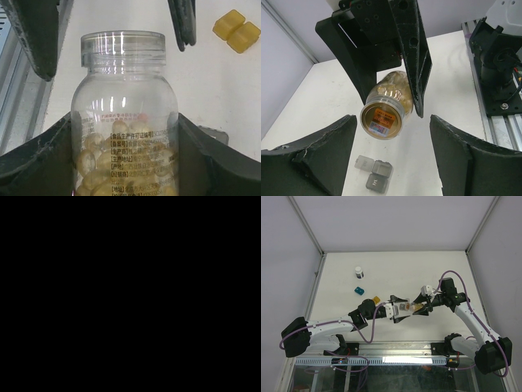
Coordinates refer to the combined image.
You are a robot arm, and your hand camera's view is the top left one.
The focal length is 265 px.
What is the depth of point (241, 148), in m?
0.325
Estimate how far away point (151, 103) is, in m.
0.108
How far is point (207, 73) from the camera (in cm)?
37.3
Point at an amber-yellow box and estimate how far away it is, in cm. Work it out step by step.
Pixel: (236, 31)
Edge pixels: (233, 48), (255, 25)
Size in the image = sqrt((255 - 233)^2 + (48 - 25)^2) = 32 px
Physical size: about 4.4 cm
Depth = focal length * physical size / size in the image = 265 * 4.4 / 32 = 36.4 cm
